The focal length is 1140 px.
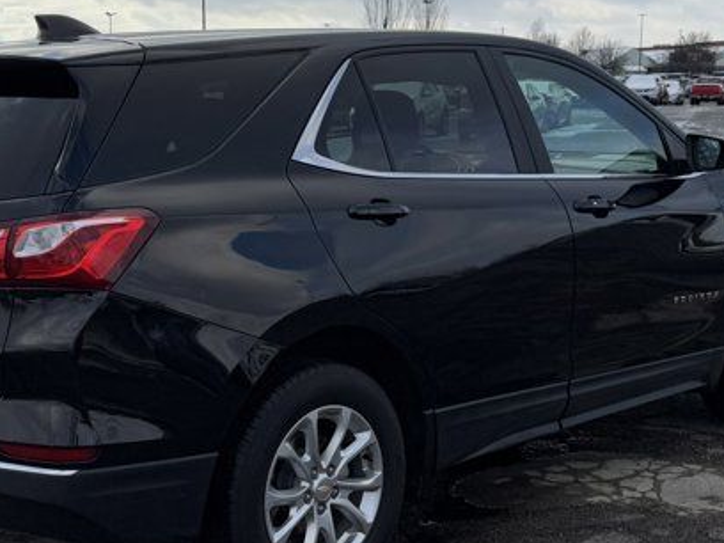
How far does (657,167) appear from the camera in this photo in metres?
4.72

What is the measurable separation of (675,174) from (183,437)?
2.61 metres

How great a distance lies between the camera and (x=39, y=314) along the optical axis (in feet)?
9.37

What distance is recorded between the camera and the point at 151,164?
3101 mm

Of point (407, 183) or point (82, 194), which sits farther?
point (407, 183)

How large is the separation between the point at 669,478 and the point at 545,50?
1.78 metres

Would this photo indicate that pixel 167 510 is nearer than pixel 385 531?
Yes

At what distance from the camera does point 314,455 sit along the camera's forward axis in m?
3.36

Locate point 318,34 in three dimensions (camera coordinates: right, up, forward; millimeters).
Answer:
(-141, 769, 3692)

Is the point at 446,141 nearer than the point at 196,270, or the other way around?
the point at 196,270

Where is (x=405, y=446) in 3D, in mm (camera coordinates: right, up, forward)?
(142, -575, 3755)

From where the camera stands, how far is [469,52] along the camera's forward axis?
4118 millimetres

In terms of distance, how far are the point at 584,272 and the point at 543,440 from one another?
1297 mm

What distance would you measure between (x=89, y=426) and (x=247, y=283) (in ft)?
1.91

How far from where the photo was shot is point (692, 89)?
61362mm

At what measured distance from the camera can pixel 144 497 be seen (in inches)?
117

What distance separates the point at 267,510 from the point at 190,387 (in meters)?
0.47

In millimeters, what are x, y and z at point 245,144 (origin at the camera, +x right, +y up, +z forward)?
(-339, 370, 3305)

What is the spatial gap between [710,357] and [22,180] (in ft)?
10.2

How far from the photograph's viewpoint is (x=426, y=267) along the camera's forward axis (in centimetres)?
359

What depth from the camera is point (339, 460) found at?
3420mm
